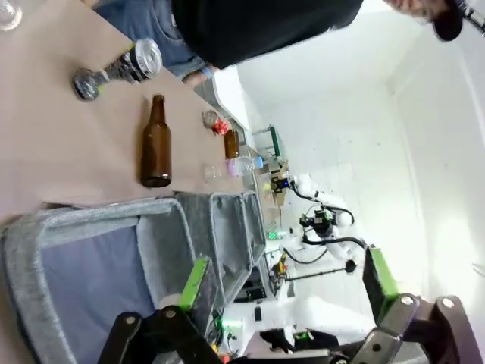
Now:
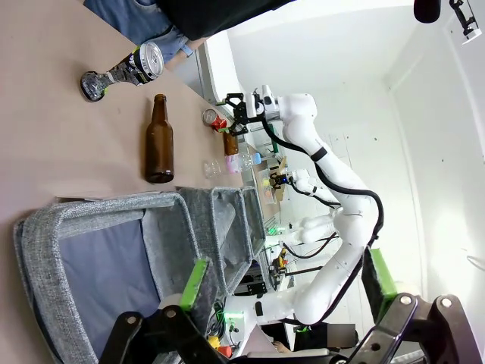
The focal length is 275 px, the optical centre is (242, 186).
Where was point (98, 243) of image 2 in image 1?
[88, 251]
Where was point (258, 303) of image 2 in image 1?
[258, 309]
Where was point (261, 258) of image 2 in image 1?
[261, 263]
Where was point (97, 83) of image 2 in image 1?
[91, 81]
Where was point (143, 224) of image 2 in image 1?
[137, 231]
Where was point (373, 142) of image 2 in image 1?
[376, 146]
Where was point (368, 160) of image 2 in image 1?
[370, 165]
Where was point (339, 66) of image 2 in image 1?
[343, 70]
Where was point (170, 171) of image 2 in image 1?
[168, 175]
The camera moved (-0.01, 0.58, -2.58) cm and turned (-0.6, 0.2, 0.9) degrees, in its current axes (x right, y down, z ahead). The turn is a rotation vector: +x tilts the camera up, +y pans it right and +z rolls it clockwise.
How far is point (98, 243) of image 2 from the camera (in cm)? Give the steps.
Match in image 1: (88, 251)
Lens distortion: too large to triangulate
Depth by eye ≈ 33.6 cm
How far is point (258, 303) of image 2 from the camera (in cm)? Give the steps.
Match in image 1: (258, 309)
Lens distortion: too large to triangulate
Depth by eye ≈ 97.0 cm
